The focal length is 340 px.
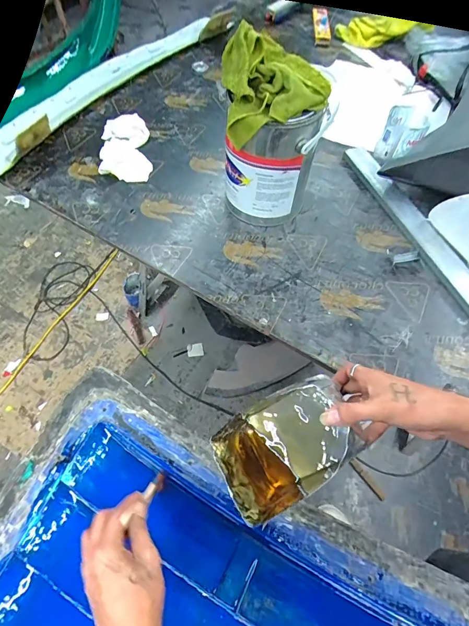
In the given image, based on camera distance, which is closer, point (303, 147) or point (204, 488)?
point (204, 488)

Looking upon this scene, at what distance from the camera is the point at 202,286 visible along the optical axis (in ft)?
1.996

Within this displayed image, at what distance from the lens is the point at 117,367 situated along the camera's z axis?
144.3 cm

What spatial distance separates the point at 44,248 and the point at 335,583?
6.052ft

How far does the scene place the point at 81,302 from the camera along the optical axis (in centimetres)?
158.4

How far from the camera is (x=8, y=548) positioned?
45.1cm

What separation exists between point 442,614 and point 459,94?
103.6 cm

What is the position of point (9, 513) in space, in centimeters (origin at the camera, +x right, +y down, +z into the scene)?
(-31.2, 27.8, 47.5)

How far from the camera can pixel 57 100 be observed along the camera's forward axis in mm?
865

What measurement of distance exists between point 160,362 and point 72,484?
96.3cm

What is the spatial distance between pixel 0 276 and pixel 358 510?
1815 millimetres

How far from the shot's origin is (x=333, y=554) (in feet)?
1.511

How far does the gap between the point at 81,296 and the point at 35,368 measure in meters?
0.370

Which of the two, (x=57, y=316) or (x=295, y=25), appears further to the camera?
(x=57, y=316)

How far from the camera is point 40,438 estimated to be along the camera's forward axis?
0.528 metres

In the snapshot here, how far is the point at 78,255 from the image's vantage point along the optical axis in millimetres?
1731

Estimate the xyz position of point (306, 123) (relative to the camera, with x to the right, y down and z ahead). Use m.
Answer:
(0.107, -0.283, 0.513)

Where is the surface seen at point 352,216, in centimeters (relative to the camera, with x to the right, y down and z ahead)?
(24.2, -19.8, 70.1)

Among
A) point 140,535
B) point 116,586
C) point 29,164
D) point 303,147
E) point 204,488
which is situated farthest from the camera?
point 29,164

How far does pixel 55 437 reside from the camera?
1.712 ft

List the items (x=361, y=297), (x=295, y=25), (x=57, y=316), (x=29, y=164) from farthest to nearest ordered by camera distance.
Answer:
(x=57, y=316) > (x=295, y=25) > (x=29, y=164) > (x=361, y=297)

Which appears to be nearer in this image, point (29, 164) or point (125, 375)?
point (29, 164)

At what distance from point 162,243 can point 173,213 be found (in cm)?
7.9
